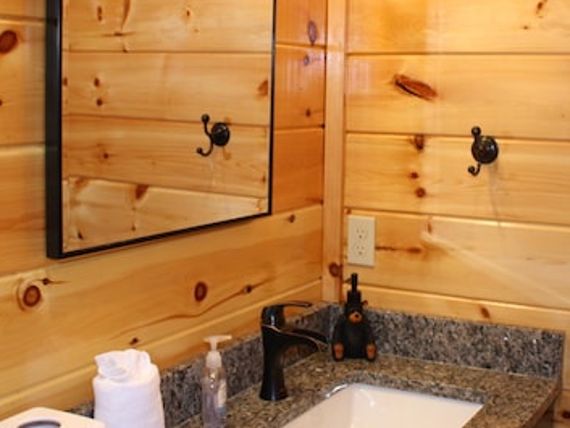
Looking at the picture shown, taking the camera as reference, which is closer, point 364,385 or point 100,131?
point 100,131

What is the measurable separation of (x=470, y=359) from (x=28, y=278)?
1015 millimetres

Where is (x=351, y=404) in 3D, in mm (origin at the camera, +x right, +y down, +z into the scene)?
(141, 402, 1823)

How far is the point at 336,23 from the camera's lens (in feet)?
6.45

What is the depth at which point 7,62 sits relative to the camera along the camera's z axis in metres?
1.22

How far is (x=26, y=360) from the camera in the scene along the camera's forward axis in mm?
1292

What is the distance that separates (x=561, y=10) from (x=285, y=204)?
2.35 feet

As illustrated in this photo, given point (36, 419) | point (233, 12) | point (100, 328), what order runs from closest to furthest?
point (36, 419)
point (100, 328)
point (233, 12)

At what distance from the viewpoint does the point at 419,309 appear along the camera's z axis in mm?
1962

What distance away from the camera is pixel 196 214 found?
64.1 inches

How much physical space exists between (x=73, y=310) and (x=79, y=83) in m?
0.36

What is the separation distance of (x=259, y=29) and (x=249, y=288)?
0.54 meters

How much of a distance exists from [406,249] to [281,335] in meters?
0.43

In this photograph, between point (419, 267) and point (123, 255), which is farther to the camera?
point (419, 267)

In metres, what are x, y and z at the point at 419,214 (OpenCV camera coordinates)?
(0.30, 0.00, 1.94)

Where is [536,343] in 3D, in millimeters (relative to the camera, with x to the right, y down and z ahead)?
(534, 274, 1804)

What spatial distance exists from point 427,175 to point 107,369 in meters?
0.89

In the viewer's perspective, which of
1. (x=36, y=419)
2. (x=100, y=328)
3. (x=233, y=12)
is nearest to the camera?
(x=36, y=419)

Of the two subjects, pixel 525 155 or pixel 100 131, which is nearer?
pixel 100 131

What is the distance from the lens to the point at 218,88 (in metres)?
1.67

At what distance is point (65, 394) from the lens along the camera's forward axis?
53.6 inches

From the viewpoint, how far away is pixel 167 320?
1.57m

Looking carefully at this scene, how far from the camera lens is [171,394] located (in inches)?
60.0
